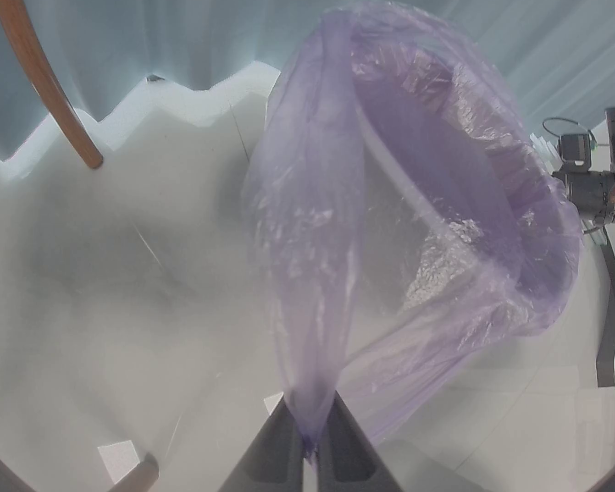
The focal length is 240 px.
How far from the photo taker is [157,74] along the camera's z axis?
0.327 meters

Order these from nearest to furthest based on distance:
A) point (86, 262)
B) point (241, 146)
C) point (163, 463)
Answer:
point (163, 463), point (86, 262), point (241, 146)

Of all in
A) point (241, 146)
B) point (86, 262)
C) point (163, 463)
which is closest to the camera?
point (163, 463)

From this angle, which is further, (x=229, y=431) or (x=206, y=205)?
(x=206, y=205)

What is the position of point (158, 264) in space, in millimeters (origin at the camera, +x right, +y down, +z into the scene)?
(-186, 20, 266)

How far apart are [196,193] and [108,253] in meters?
0.144

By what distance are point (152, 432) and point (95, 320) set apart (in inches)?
5.91

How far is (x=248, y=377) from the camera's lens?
0.813 ft

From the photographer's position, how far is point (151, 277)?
258 millimetres

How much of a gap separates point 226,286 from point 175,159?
0.211 m

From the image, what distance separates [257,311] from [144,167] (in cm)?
27.0

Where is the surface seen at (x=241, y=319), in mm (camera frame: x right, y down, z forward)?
(-79, 88, 271)

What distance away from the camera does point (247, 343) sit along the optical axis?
26.3 centimetres

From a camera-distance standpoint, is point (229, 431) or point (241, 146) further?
point (241, 146)

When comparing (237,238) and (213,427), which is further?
(237,238)

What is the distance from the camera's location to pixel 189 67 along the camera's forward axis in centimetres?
29.2

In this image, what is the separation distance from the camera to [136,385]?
208 millimetres

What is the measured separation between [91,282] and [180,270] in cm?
12.2

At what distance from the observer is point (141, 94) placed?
35.3cm

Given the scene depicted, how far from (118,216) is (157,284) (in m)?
0.118

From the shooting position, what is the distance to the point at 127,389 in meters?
0.203

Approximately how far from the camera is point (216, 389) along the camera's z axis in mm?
233

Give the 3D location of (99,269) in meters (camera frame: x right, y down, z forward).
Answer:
(-0.265, 0.025, 0.241)
